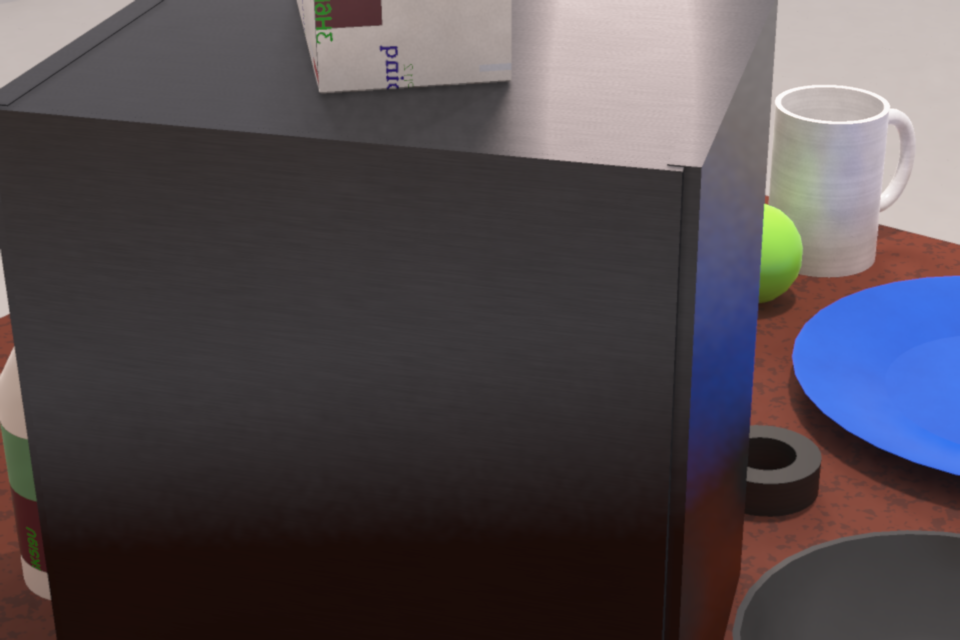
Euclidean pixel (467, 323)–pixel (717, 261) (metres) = 0.090
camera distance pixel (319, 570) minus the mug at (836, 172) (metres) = -0.436
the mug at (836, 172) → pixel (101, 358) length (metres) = 0.579
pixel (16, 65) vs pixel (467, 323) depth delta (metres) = 3.408
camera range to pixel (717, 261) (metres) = 0.606
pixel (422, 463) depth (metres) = 0.612
